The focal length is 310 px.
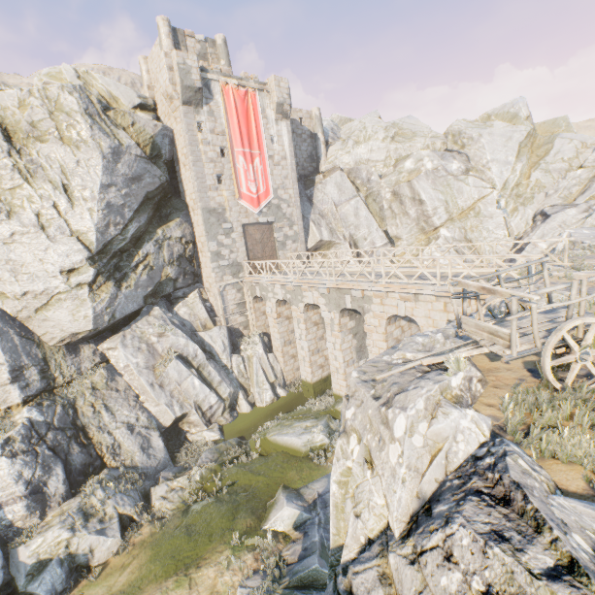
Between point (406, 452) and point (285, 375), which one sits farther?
point (285, 375)

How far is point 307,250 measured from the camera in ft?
93.4

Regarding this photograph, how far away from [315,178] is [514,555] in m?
31.5

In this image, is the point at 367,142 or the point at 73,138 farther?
the point at 367,142

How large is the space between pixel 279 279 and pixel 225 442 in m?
10.1

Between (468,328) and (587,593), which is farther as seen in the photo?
(468,328)

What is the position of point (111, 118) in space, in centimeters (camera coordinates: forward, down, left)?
(1967, -1126, 1175)

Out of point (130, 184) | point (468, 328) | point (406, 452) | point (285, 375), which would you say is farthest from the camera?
point (285, 375)

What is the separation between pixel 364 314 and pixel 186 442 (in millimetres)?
12679

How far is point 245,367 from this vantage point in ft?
73.1

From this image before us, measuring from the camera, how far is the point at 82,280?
1676 centimetres

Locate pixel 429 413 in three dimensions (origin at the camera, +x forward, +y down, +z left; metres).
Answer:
(4.01, 1.51, -1.71)

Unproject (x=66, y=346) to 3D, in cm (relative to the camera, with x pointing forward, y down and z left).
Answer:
(1737, 272, 1291)

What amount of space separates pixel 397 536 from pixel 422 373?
249cm

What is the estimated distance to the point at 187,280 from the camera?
893 inches

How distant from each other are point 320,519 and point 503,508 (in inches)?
381

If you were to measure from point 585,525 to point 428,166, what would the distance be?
3208cm

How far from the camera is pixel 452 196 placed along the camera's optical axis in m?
28.1

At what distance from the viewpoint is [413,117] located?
3571cm

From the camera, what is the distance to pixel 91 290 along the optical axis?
17.2 metres

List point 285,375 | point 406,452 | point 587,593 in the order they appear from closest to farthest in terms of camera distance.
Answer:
point 587,593 < point 406,452 < point 285,375

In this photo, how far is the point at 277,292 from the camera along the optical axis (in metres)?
21.1

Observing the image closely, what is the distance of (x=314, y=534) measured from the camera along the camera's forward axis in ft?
32.7
